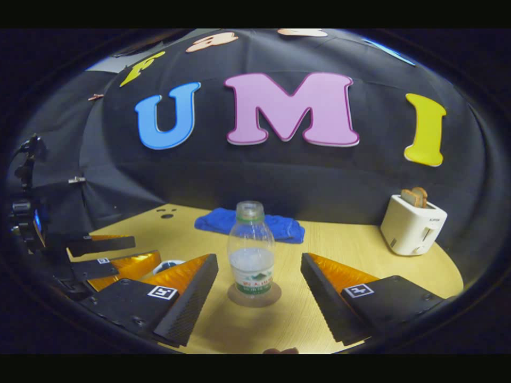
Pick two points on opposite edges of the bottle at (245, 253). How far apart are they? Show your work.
Real size ≈ 5.8 cm
Opposite edges: (228, 254), (273, 253)
Size in the image = √((273 − 228)² + (254 − 253)²) = 45 px
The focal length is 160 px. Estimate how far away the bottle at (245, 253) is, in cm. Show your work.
Distance = focal length × real size ÷ size in the image = 160 × 5.8 ÷ 45 = 20.6 cm
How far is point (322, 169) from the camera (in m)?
0.465
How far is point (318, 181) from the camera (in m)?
0.492
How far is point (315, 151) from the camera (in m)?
0.434
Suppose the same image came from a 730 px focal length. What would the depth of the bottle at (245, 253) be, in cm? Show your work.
Distance = focal length × real size ÷ size in the image = 730 × 5.8 ÷ 45 = 94.1 cm
